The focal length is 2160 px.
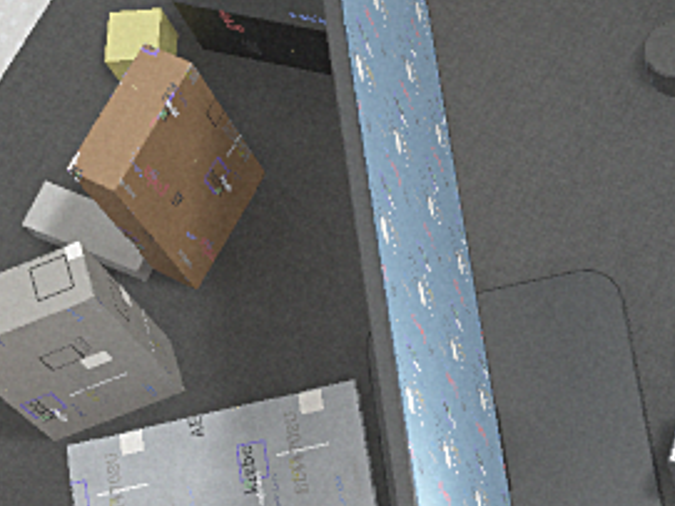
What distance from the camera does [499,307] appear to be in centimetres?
139.9

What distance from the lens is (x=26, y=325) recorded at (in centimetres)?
128.7

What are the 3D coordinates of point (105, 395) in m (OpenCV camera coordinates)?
(-0.152, 0.093, 1.409)

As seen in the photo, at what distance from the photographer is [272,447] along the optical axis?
140.1 centimetres

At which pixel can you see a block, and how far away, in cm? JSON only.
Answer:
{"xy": [88, 225], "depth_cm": 148.4}

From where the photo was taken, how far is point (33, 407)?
139.3cm

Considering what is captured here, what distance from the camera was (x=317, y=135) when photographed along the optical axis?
149.0 cm

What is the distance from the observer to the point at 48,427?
4.683 ft

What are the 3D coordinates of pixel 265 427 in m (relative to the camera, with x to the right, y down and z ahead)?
(-0.047, 0.114, 1.407)

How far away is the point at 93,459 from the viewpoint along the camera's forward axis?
1428 millimetres

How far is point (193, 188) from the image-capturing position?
4.603ft
